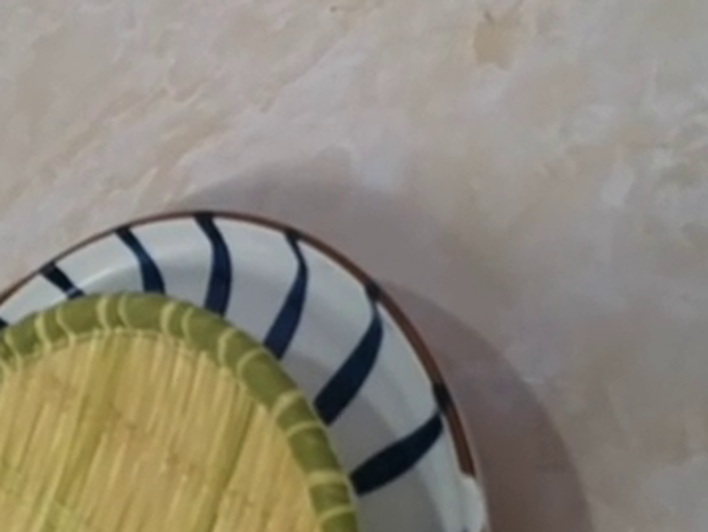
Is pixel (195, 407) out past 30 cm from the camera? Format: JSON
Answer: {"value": false}
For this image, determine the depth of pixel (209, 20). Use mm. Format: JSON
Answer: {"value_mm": 355}
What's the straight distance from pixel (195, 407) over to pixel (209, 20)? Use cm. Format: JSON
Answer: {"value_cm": 17.7}
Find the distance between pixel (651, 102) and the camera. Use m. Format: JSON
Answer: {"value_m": 0.263}
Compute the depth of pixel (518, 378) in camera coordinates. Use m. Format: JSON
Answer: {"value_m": 0.247}
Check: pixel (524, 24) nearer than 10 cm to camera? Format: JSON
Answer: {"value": false}
